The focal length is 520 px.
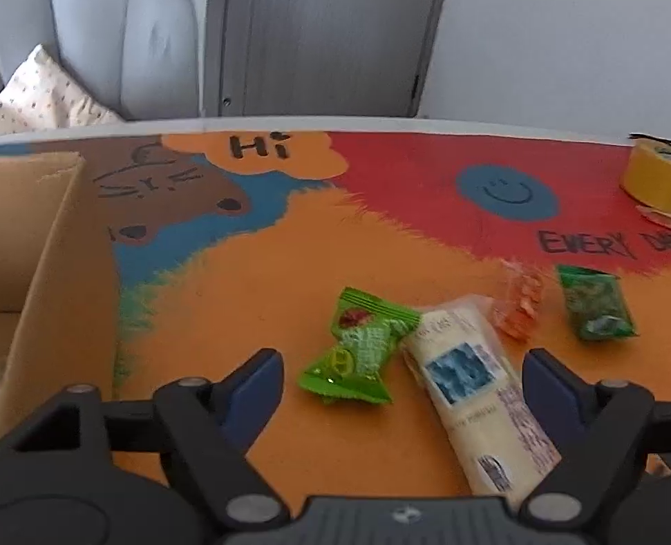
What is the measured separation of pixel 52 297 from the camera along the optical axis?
15.8 cm

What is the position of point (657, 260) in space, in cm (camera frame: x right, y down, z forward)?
(27.2, -0.6, 37.7)

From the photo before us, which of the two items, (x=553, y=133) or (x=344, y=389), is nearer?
(x=344, y=389)

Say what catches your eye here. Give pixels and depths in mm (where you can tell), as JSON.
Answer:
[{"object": "white packet", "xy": [474, 389], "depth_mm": 231}, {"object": "box", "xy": [31, 271]}, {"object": "green candy", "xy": [357, 355], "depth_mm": 243}]

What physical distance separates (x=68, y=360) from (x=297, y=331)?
14.2cm

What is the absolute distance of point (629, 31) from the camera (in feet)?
2.89

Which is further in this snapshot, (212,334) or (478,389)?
(212,334)

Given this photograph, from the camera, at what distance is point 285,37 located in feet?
5.77

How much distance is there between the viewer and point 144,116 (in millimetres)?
829

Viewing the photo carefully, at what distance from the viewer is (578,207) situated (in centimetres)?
42.6

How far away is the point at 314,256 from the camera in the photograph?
0.34 m

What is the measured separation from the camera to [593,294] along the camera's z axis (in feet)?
0.95

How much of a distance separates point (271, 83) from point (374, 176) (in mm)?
1613

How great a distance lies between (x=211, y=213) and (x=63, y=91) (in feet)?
1.75

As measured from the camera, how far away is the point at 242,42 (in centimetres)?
173.6

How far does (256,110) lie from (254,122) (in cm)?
156.0

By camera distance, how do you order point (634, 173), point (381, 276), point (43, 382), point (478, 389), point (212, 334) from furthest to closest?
point (634, 173) → point (381, 276) → point (212, 334) → point (478, 389) → point (43, 382)

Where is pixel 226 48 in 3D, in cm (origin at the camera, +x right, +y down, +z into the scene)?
(-42.1, -81.0, 173.5)
